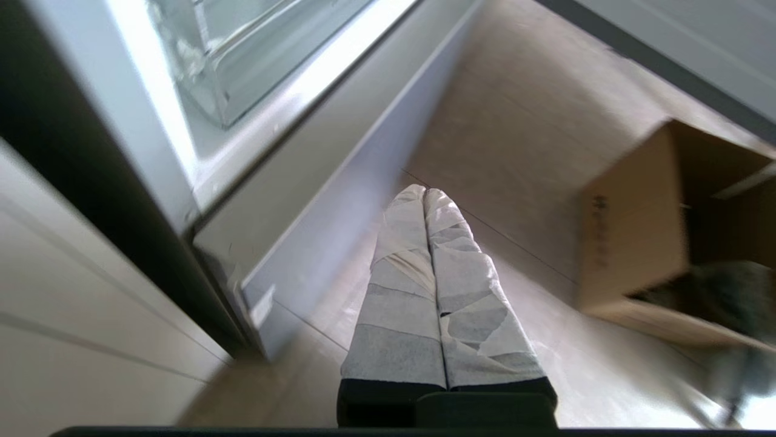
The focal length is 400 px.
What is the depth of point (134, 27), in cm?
22.0
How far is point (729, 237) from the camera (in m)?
1.24
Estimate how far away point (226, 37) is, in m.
0.35
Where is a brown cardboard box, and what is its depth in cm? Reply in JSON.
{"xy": [661, 225], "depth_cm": 106.6}
